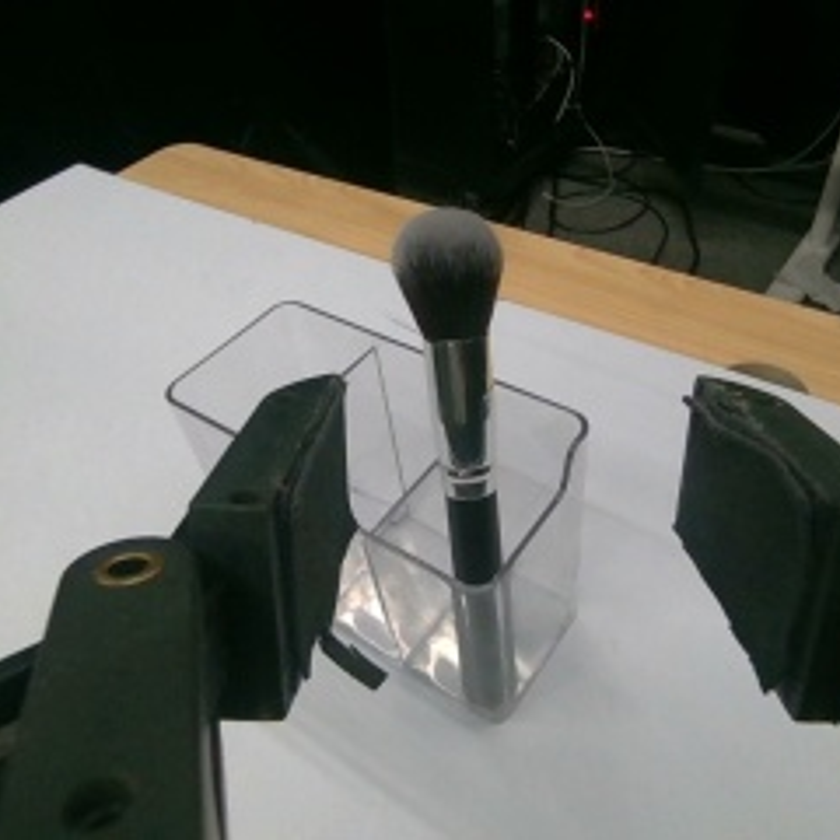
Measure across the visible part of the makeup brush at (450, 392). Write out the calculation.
True size ≈ 13.9 cm
Opposite edges: (446, 208), (458, 666)
Apparent size = sqrt((458 - 446)^2 + (666 - 208)^2) = 458 px
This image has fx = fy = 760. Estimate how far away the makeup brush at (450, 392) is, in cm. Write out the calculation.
Distance = focal length * true size / apparent size = 760 * 13.9 / 458 = 23.1 cm
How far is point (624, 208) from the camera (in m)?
1.80
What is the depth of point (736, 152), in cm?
192.4
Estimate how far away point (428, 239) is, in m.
0.21
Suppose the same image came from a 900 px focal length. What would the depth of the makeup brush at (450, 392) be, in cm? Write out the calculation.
Distance = focal length * true size / apparent size = 900 * 13.9 / 458 = 27.3 cm
